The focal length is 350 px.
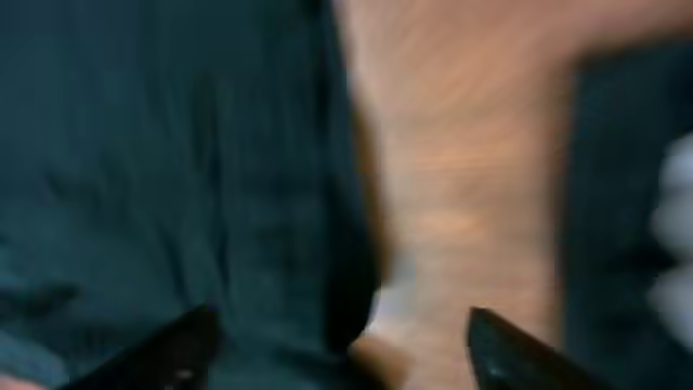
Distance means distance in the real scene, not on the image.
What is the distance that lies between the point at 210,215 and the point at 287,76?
0.309 ft

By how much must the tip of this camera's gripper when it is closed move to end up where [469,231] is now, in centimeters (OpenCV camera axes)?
(5.3, -1.9, 5.3)

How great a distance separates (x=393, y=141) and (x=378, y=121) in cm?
1.0

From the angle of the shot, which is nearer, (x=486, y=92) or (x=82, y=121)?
(x=486, y=92)

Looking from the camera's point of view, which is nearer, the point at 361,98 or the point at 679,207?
the point at 679,207

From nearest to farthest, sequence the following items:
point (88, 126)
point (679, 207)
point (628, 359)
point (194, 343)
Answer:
1. point (194, 343)
2. point (679, 207)
3. point (628, 359)
4. point (88, 126)

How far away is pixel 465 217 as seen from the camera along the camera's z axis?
147mm

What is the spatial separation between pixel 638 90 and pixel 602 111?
10mm

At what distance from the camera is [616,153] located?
11.6 cm

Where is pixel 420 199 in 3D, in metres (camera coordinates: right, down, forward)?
(0.033, 0.003, 0.152)

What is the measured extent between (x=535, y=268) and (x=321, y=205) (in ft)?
0.317

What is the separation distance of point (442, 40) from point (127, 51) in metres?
0.163

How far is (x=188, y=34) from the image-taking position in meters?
0.167

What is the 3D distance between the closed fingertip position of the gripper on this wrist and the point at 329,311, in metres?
0.100

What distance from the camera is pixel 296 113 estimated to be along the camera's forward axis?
0.159m

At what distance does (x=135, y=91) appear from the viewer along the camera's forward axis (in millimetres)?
193

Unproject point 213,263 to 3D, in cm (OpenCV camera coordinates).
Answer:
(-7.9, 4.3, 21.3)

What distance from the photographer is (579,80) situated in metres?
0.114

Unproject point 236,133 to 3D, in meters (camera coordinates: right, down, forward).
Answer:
(-0.053, -0.030, 0.175)

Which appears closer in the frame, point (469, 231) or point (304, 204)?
point (469, 231)

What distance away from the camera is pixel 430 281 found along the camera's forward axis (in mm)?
164

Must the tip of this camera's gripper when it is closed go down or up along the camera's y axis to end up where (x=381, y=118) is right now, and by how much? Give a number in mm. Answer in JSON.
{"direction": "up", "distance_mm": 66}

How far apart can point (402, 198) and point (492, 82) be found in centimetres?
5.8

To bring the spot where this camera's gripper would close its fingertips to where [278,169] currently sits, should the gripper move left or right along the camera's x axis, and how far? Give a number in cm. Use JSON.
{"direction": "left", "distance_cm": 3.1}

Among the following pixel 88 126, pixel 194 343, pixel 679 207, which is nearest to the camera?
pixel 194 343

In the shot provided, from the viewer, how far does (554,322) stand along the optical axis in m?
0.145

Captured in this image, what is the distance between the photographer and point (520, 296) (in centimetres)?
14.9
